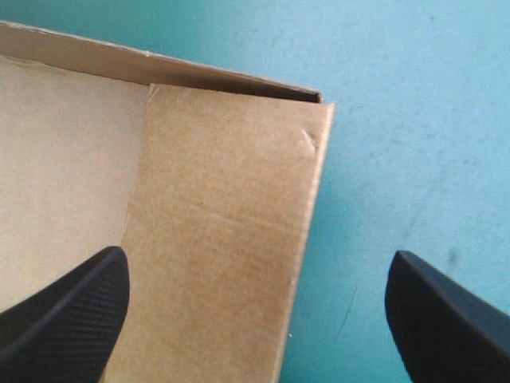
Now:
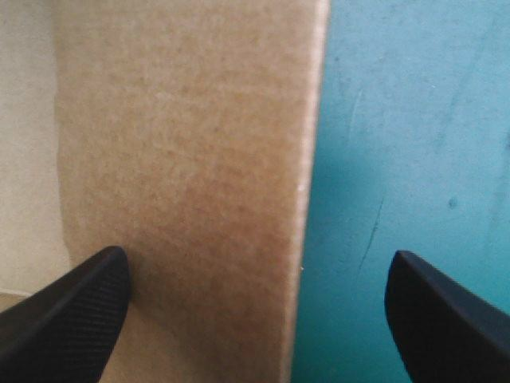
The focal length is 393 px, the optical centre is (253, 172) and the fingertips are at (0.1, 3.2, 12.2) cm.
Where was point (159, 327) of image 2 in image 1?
[188, 361]
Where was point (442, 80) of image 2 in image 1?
[404, 207]
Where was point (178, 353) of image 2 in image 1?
[199, 379]
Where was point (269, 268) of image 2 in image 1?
[270, 326]
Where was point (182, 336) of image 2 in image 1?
[204, 367]
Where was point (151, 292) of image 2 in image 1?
[184, 337]
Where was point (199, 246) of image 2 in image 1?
[225, 309]
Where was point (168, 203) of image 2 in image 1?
[207, 280]
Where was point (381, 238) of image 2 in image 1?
[353, 318]
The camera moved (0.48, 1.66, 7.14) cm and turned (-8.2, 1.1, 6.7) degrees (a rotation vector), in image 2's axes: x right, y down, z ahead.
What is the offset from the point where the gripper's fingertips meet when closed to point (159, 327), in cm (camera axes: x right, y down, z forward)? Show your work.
In image 1: (188, 361)
Lens distortion: small
With the camera's turn undone = (188, 361) rotated by (8.2, -1.1, -6.7) degrees = (202, 303)
Disparity in x = 202 - 159 = 43 px
Pixels from centre = 202 - 253 = -51 px
Depth = (focal length × move right - pixels from centre × move ahead) / disparity = (393 × 0.48 - (-51) × 7.14) / 43 = (188.64 - (-364.14)) / 43 = 552.78 / 43 = 12.9 cm
Right of the camera = (x - centre x) × depth / focal length = (159 - 253) × 12.9 / 393 = -3.1 cm
Down from the camera = (y - centre y) × depth / focal length = (327 - 172) × 12.9 / 393 = 5.1 cm
From the fingertips = (right, down, depth) - fingertips = (-3.1, 5.1, 12.9) - (0.1, 3.2, 12.2) = (-3.2, 1.9, 0.7) cm
Between the fingers? no
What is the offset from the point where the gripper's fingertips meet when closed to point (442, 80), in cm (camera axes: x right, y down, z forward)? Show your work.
In image 1: (404, 207)
Lens distortion: small
With the camera's turn undone = (404, 207) rotated by (8.2, -1.1, -6.7) degrees = (395, 133)
Disparity in y = 133 - 80 = 53 px
Pixels from centre = 133 - 172 = -39 px
Depth = (focal length × move down - pixels from centre × move ahead) / disparity = (393 × 1.66 - (-39) × 7.14) / 53 = (652.38 - (-278.46)) / 53 = 930.84 / 53 = 17.6 cm
Right of the camera ≈ 8.3 cm
Down from the camera ≈ -4.0 cm
From the fingertips = (right, down, depth) - fingertips = (8.3, -4.0, 17.6) - (0.1, 3.2, 12.2) = (8.2, -7.2, 5.4) cm
Between the fingers? no
